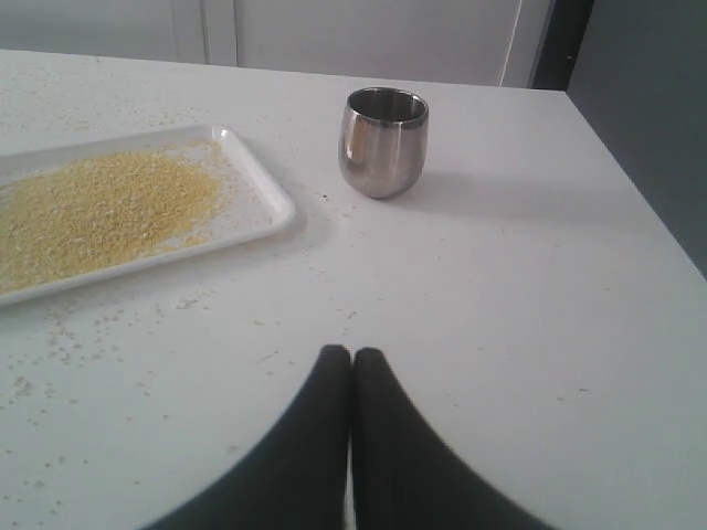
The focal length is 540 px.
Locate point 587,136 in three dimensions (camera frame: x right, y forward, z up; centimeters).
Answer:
(25.5, 59.5, 11.6)

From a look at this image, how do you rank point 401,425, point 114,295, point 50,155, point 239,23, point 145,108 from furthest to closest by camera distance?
point 239,23 > point 145,108 > point 50,155 > point 114,295 > point 401,425

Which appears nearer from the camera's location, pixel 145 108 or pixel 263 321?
pixel 263 321

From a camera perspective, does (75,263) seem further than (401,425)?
Yes

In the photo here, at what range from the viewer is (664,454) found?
28.6cm

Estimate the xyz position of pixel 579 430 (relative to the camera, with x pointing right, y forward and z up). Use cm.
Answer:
(12.2, 29.6, -10.1)

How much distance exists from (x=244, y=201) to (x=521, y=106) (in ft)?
1.230

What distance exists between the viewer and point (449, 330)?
35.0 centimetres

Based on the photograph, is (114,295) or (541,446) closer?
(541,446)

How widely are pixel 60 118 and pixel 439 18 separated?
0.592m

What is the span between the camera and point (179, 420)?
289 mm

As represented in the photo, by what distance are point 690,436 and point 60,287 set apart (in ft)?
1.253

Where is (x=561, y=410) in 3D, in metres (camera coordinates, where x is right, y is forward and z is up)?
(0.116, 0.305, -0.093)

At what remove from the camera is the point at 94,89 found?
2.076 feet

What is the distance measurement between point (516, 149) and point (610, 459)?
1.148 ft

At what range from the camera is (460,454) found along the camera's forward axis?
0.281 meters

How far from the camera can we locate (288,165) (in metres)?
0.514

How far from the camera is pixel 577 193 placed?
496 mm

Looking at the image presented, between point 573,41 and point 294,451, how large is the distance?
37.15 inches

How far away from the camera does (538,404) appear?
0.308 meters

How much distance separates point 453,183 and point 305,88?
263mm

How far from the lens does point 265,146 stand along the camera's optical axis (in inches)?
21.35

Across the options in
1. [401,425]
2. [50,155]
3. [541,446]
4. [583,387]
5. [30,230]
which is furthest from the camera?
[50,155]
